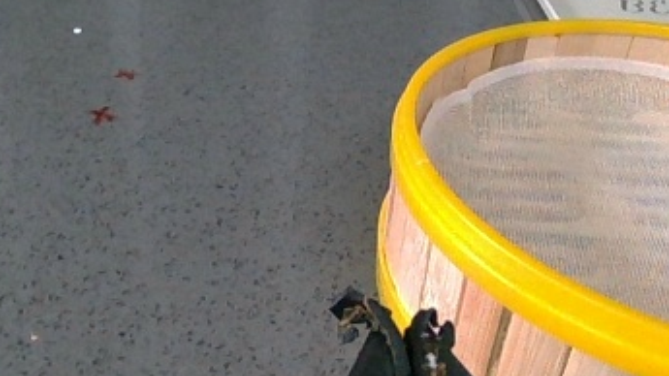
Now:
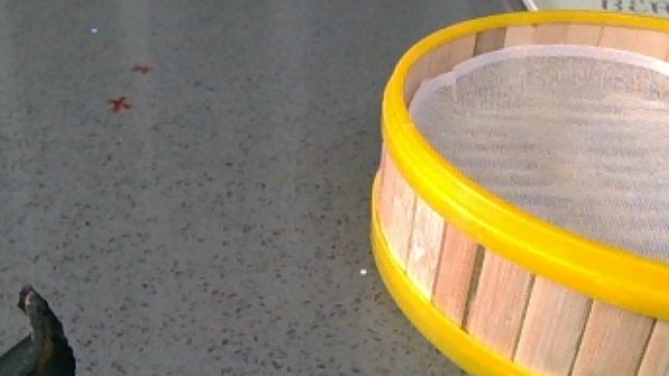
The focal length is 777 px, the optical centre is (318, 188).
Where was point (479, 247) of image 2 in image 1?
[505, 310]
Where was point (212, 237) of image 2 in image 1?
[199, 274]
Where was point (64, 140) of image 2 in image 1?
[39, 157]
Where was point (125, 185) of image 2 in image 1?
[103, 211]
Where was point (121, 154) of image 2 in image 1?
[101, 173]
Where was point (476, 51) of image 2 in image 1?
[493, 64]
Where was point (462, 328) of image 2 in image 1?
out of view
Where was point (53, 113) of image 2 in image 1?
[28, 125]
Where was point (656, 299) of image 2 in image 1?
out of view
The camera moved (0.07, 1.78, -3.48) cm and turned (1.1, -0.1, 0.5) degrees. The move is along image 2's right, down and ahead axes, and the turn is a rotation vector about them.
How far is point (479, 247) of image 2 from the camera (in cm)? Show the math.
Same point in image 1: (505, 310)
Lens distortion: small
With the camera's turn undone = (505, 310) rotated by (-1.1, 0.1, -0.5) degrees = (508, 324)
Shift in y = 324 − 247 = 77 px
Pixels from centre = 324 − 188 = 136 px
Depth = (focal length × move down − pixels from centre × move ahead) ÷ shift = (777 × 1.78 − 136 × (-3.48)) ÷ 77 = (1383.06 − (-473.28)) ÷ 77 = 1856.34 ÷ 77 = 24.1 cm
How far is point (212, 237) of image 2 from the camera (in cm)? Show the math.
Same point in image 1: (199, 274)
Lens distortion: small
With the camera's turn undone = (199, 274) rotated by (-1.1, 0.1, -0.5) degrees = (201, 290)
Shift in y = 290 − 237 = 53 px
Pixels from centre = 290 − 188 = 102 px
Depth = (focal length × move down − pixels from centre × move ahead) ÷ shift = (777 × 1.78 − 102 × (-3.48)) ÷ 53 = (1383.06 − (-354.96)) ÷ 53 = 1738.02 ÷ 53 = 32.8 cm
